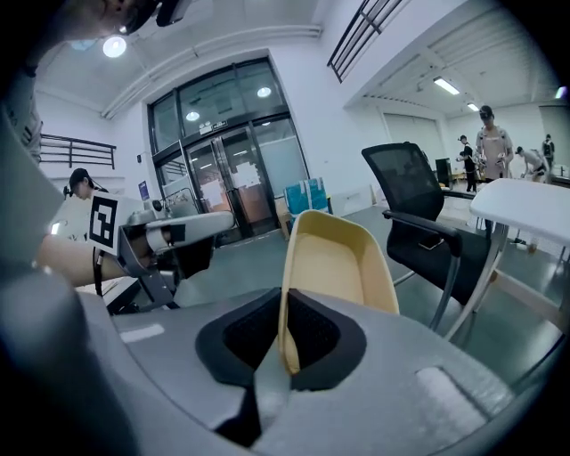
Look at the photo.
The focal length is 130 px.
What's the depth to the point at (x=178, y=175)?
2.53 m
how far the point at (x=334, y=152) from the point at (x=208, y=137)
2.59 m
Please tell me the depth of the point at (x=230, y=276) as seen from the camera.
1.62 m
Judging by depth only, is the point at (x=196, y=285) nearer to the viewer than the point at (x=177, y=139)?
Yes
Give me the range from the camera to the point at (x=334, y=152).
2.32 m
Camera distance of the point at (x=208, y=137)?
2.33 m
